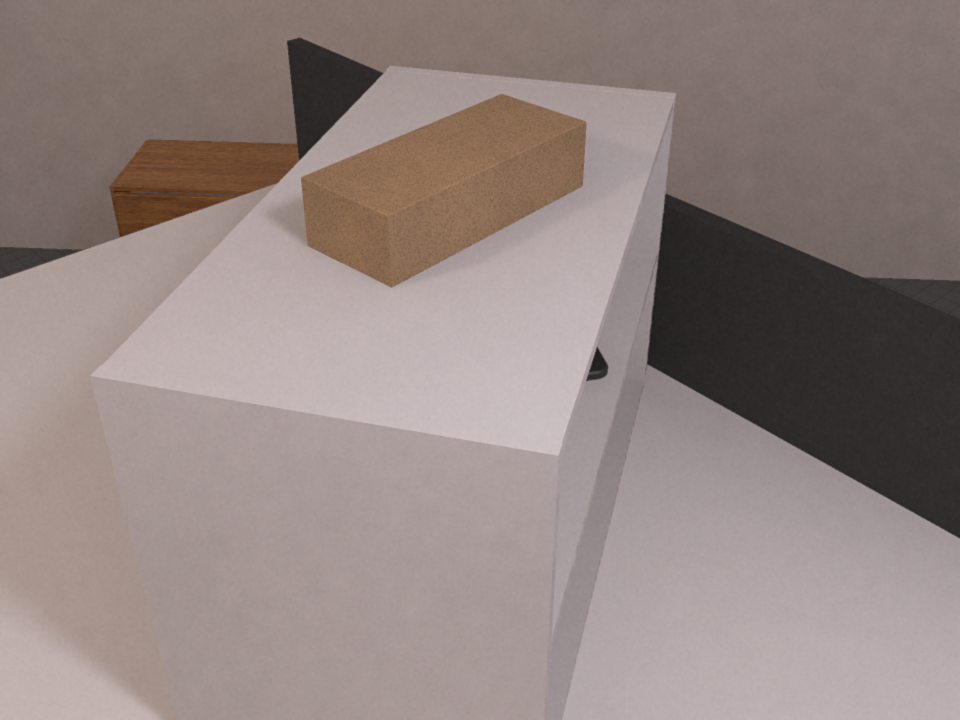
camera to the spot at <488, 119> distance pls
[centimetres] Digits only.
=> 73.6
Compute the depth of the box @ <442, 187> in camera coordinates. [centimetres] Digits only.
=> 65.0
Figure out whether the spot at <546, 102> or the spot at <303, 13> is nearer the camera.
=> spot at <546, 102>
